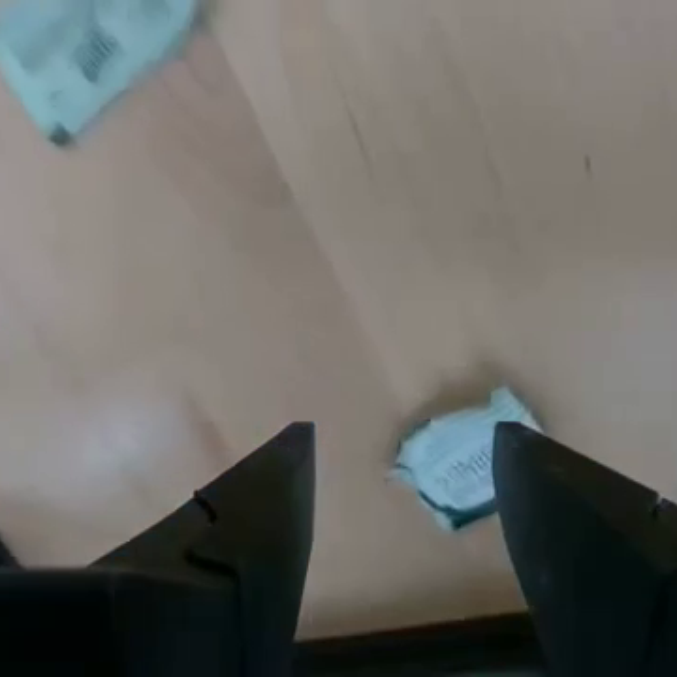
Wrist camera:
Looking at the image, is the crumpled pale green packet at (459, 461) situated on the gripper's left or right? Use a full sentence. Compared with the jaws, the crumpled pale green packet at (459, 461) is off to the right.
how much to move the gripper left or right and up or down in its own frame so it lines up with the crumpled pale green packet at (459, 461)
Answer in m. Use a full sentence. In the tool frame, pointing the fingers straight at the crumpled pale green packet at (459, 461) calls for a shift of 0.023 metres right and 0.039 metres down.
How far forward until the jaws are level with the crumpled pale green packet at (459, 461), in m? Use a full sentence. In the gripper's forward direction, the gap from the tips to the crumpled pale green packet at (459, 461) measures 0.057 metres.
